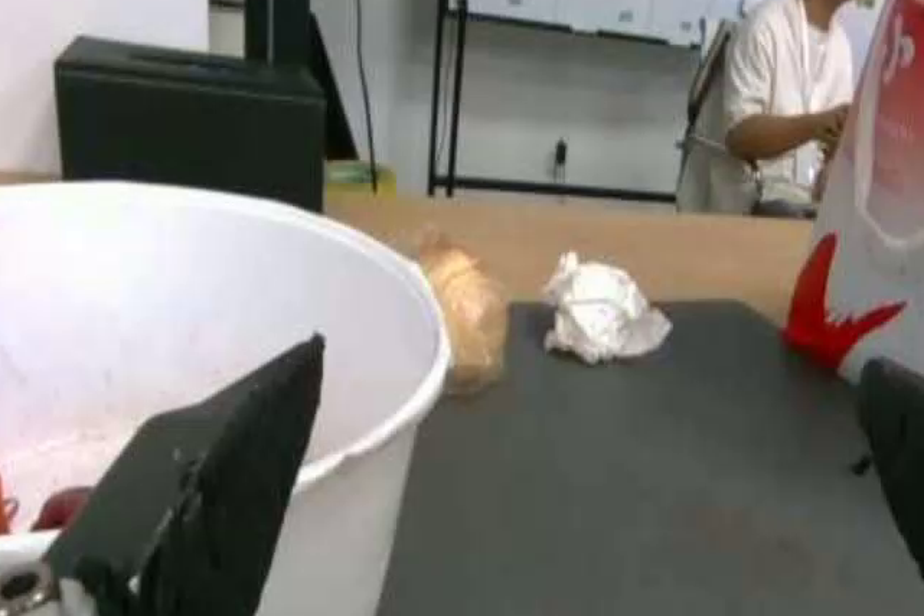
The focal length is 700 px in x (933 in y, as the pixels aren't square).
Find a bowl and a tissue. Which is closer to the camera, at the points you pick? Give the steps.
Bowl: at (133, 295), depth ≈ 32.2 cm
Tissue: at (603, 308), depth ≈ 50.4 cm
Compare the depths: 32.2 < 50.4
Answer: bowl
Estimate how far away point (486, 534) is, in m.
0.337
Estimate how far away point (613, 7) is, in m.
2.988
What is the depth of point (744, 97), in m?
2.111
